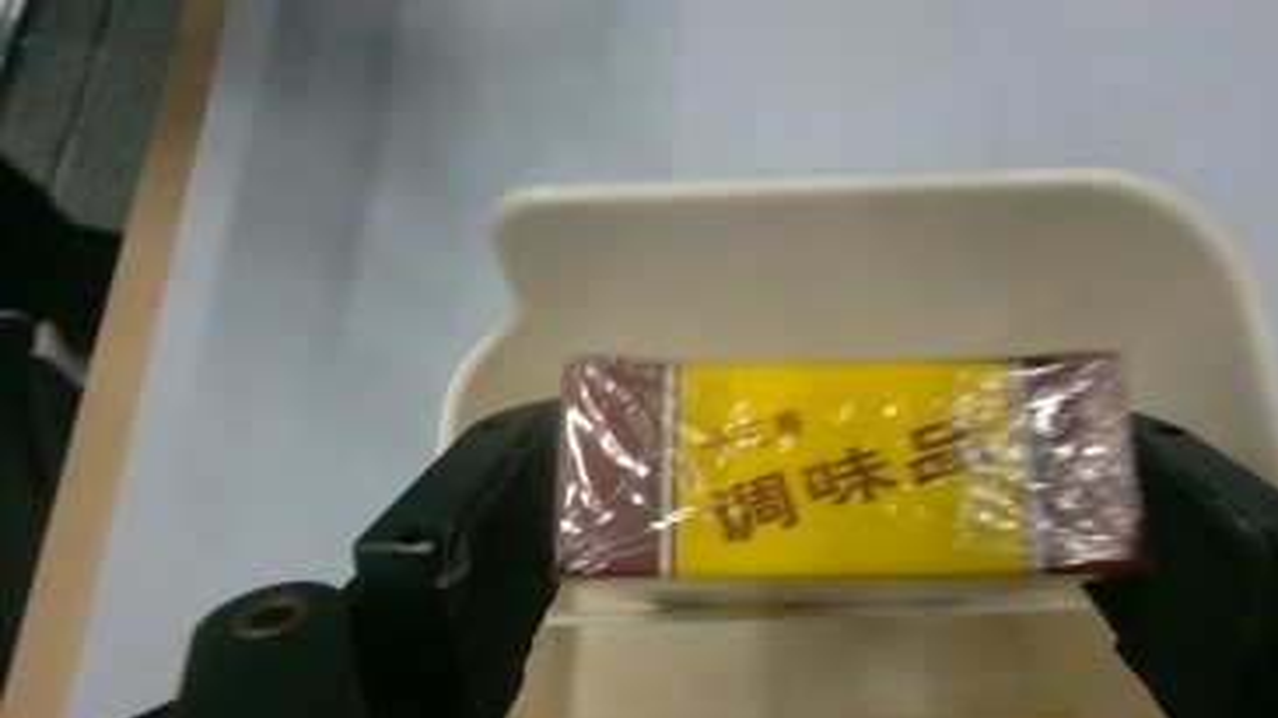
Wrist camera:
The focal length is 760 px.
Prompt: Jaw opening for the yellow label located at (x=849, y=464) (mm)?
Response: ~21 millimeters.

Prompt: How far away does the yellow label located at (x=849, y=464) sit from the point where this was shot (mm)?
Response: ~77 millimeters.

Prompt: Along whichever side is longest, how long is the yellow label located at (x=849, y=464) (mm)?
Response: ~35 millimeters.

